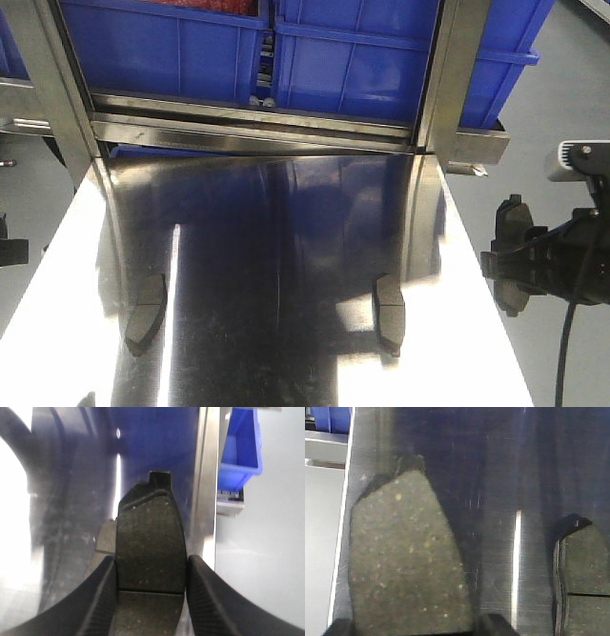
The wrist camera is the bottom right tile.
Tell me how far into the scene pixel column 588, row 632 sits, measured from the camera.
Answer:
approx. 29.9 cm
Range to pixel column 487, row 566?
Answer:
approx. 31.3 cm
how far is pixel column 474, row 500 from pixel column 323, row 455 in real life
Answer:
approx. 57.2 cm
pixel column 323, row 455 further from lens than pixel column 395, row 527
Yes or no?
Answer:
yes
